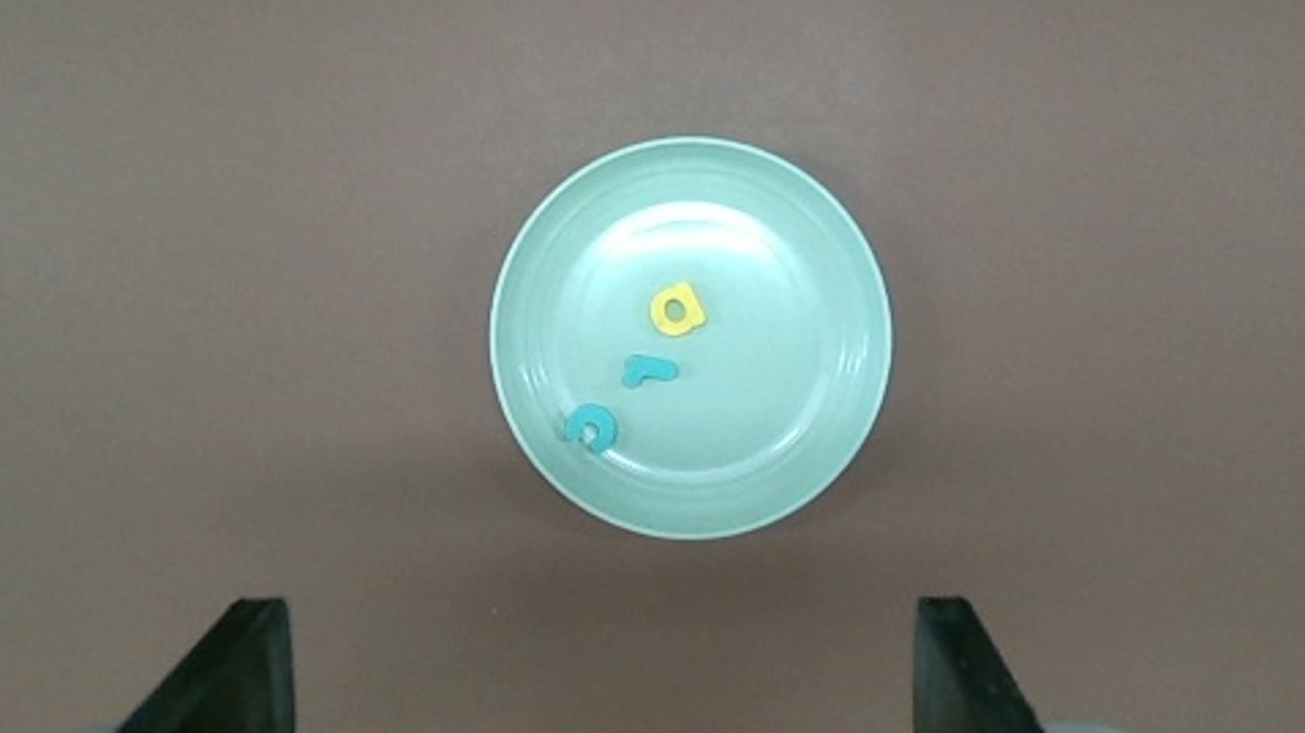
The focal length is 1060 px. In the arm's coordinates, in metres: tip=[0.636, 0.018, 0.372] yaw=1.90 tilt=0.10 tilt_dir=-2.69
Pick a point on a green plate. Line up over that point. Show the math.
Green plate: pixel (818, 262)
Spot straight below the gripper: (665, 353)
Gap right in the image ≈ 0.078 m
Gap up in the image ≈ 0.043 m
Image right, in the arm's axes = (cos(yaw), sin(yaw)) = (cos(1.90), sin(1.90)) = (-0.323, 0.946)
Image up, in the arm's axes = (-sin(yaw), cos(yaw)) = (-0.946, -0.323)
Move = gap right · image right + gap up · image up = 0.078 · (-0.323, 0.946) + 0.043 · (-0.946, -0.323) = (-0.066, 0.060) m
Target = tip + move = (0.636, 0.018) + (-0.066, 0.060) = (0.570, 0.078) m
Length of the move = √((-0.066)² + 0.060²) = 0.089 m
Lined up before moving (within 0.02 m)? 0.089 ≥ 0.02, so no
